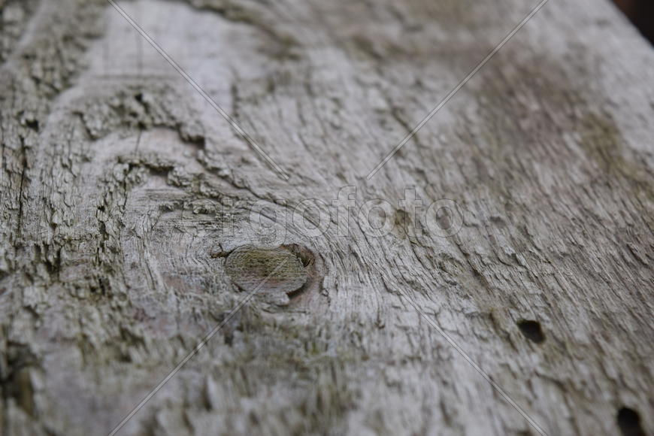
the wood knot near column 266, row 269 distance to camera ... 8 inches
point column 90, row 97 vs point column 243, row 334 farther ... point column 90, row 97
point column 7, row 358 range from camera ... 7 inches
